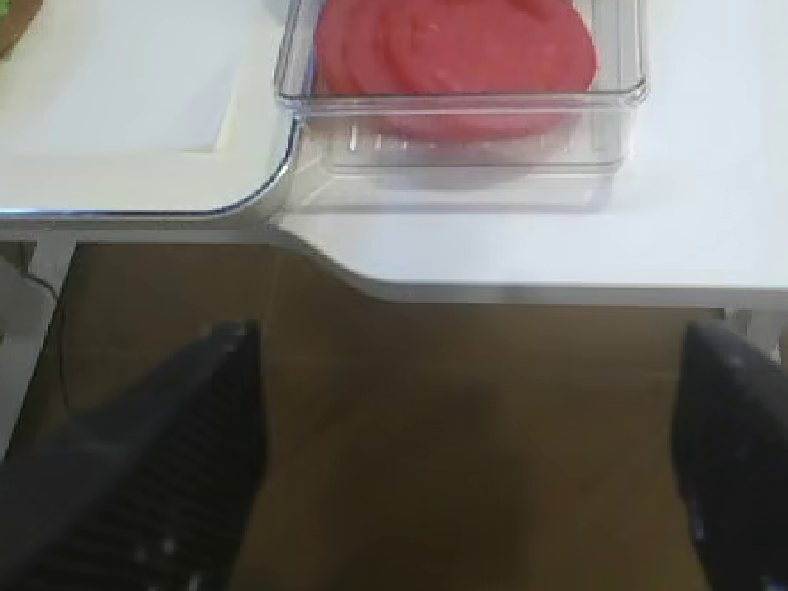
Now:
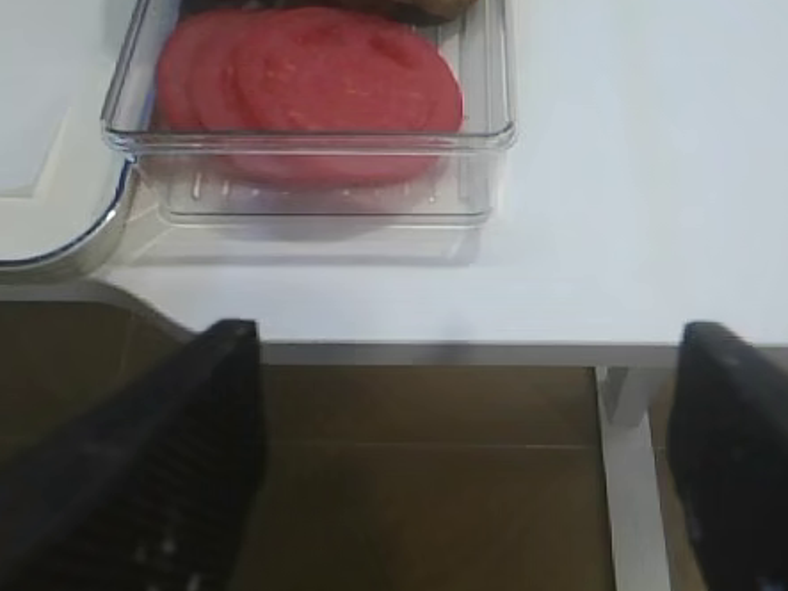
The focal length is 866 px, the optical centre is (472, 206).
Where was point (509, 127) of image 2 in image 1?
[641, 83]
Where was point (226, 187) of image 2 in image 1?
[379, 141]
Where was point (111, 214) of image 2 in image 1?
[283, 169]
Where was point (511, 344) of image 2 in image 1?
[642, 288]
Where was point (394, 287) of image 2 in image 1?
[531, 233]
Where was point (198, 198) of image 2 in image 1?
[354, 151]
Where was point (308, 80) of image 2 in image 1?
[451, 40]
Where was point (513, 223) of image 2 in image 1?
[644, 171]
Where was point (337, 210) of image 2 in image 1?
[478, 161]
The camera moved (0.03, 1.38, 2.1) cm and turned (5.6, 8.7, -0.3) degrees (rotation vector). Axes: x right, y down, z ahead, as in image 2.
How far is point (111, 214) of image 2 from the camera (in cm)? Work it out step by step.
Match in image 1: (283, 169)
Lens distortion: small
Corrected for the turn = (283, 169) rotated by (-5.6, -8.7, 0.3) degrees = (139, 253)
Disparity in y = 253 - 214 = 39 px
Pixels from centre = 253 - 206 = 47 px
Depth = (focal length * move down - pixels from centre * move ahead) / disparity = (866 * 1.38 - 47 * 2.1) / 39 = (1195.08 - 98.7) / 39 = 1096.38 / 39 = 28.1 cm
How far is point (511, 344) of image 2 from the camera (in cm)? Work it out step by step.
Match in image 1: (642, 288)
Lens distortion: small
Corrected for the turn = (642, 288) rotated by (-5.6, -8.7, 0.3) degrees = (509, 373)
Disparity in y = 373 - 344 = 29 px
Pixels from centre = 373 - 206 = 167 px
Depth = (focal length * move down - pixels from centre * move ahead) / disparity = (866 * 1.38 - 167 * 2.1) / 29 = (1195.08 - 350.7) / 29 = 844.38 / 29 = 29.1 cm
